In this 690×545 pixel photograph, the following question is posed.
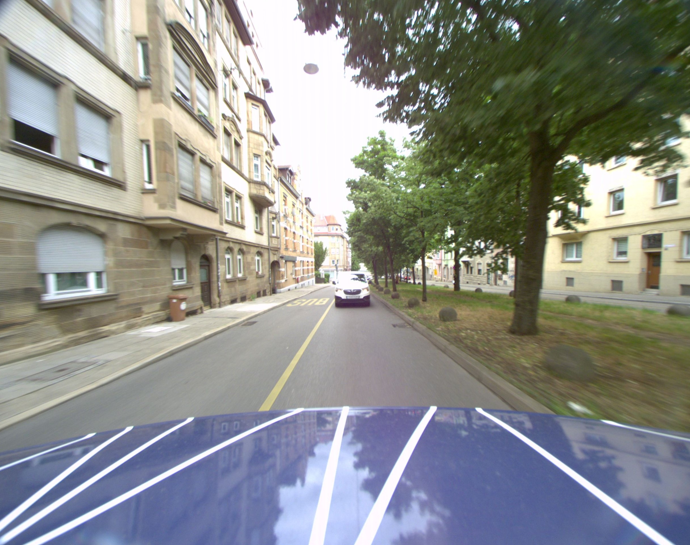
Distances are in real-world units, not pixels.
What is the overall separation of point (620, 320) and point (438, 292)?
1354 centimetres

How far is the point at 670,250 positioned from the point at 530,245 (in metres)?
17.9

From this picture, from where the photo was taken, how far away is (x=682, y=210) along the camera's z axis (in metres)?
14.4

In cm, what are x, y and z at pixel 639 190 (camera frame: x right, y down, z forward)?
(1873, -524, 1655)

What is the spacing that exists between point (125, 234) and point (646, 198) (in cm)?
2676

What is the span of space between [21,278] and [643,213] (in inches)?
1095

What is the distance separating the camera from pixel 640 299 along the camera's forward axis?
1565 centimetres

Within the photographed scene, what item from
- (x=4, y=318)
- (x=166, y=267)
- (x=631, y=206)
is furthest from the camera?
(x=631, y=206)

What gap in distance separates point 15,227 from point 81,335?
2.63m

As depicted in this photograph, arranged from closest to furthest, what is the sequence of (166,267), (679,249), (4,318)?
(4,318)
(166,267)
(679,249)

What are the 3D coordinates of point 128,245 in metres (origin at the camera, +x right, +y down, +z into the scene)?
(-6.31, -0.78, 7.57)

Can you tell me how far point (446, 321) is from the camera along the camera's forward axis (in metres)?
7.06

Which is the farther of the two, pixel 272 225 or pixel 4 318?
pixel 272 225

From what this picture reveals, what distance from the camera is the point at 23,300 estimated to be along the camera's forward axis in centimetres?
510

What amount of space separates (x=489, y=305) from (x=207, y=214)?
13.1 meters

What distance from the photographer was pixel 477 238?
692 cm

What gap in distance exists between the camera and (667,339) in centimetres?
550

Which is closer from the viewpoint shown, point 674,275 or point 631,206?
point 674,275

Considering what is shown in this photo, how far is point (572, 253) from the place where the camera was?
868 inches

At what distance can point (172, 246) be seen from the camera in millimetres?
9763

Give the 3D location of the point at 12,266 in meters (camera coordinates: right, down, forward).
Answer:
(-6.34, -0.11, 4.96)

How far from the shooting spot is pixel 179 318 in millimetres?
8961
